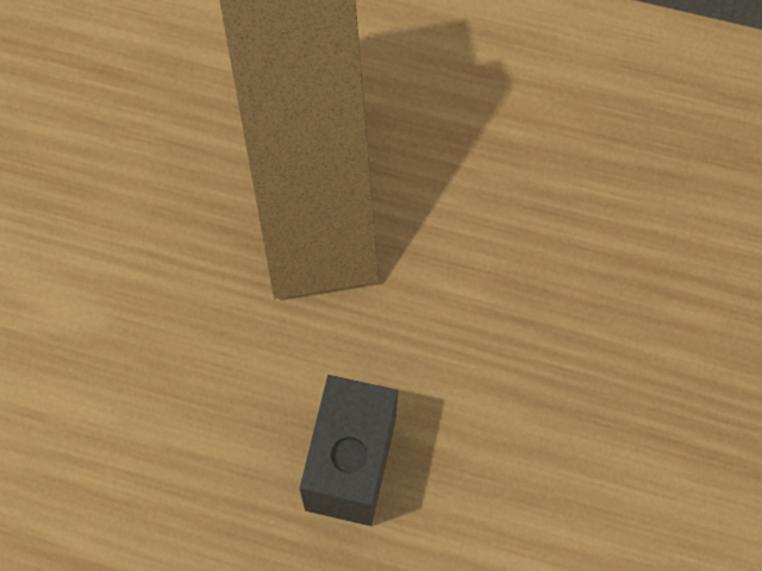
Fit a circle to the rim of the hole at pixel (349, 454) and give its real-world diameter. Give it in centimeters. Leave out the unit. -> 1.9
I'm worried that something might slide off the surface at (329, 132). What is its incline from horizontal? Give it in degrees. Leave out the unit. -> 70
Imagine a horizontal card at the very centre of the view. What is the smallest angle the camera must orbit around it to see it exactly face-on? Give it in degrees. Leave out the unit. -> 20
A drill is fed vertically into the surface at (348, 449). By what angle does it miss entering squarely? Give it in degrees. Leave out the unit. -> 0
